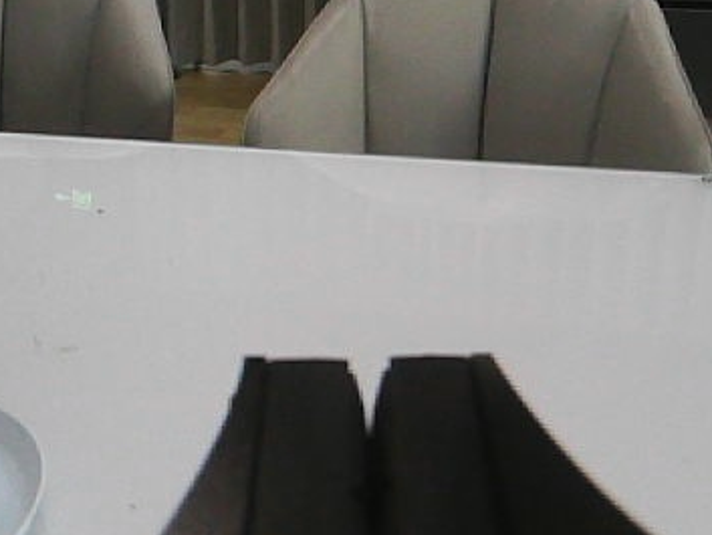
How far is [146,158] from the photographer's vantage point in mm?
912

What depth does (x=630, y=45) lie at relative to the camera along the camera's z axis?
1010mm

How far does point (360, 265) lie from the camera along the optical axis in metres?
0.713

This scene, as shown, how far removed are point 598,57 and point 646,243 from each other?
33.2 cm

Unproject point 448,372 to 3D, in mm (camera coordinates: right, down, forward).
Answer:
(11, 12, 116)

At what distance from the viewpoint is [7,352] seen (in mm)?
597

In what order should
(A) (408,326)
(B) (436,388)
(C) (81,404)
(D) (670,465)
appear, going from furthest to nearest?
(A) (408,326) → (C) (81,404) → (D) (670,465) → (B) (436,388)

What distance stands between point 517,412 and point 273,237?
0.656 metres

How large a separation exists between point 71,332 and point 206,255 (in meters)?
0.133

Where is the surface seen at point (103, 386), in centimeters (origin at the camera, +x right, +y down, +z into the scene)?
(-14.0, 6.6, 56.5)

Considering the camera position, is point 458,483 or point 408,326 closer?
point 458,483

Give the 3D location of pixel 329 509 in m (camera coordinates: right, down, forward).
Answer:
(-0.002, 0.022, 0.093)

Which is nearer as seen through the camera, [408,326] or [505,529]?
[505,529]

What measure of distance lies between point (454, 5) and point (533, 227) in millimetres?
394

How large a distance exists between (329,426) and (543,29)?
3.297 ft

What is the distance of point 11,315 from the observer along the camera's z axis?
25.01 inches

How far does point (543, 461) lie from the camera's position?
0.319 ft

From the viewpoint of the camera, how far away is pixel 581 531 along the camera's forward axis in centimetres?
8.8

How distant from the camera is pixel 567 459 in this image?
0.321 feet

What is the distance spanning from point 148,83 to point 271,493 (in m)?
1.095

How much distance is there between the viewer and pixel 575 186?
87.1 centimetres

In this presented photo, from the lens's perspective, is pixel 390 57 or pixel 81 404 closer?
pixel 81 404

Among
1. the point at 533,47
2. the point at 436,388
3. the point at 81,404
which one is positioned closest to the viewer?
the point at 436,388
